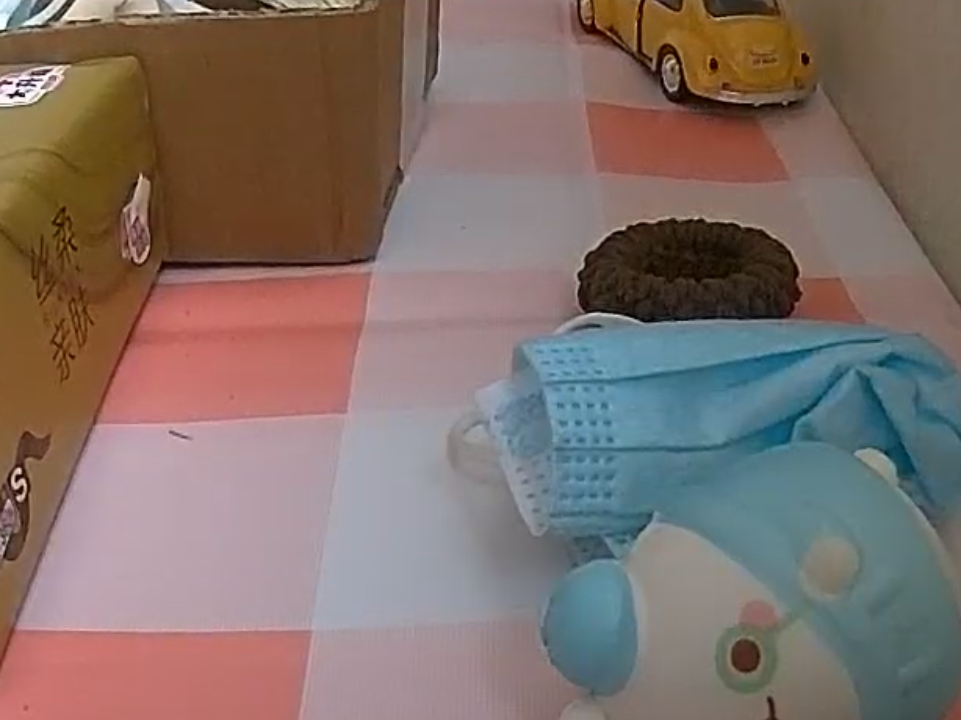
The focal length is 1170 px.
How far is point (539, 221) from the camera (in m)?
0.287
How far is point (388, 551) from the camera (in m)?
0.196
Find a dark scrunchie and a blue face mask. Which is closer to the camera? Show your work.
Dark scrunchie: pixel (689, 270), depth ~ 24.5 cm
Blue face mask: pixel (712, 407), depth ~ 17.8 cm
Comparison: 17.8 < 24.5
Closer to the camera: blue face mask
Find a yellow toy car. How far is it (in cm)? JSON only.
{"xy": [697, 24], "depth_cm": 34.5}
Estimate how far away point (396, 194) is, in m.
0.298
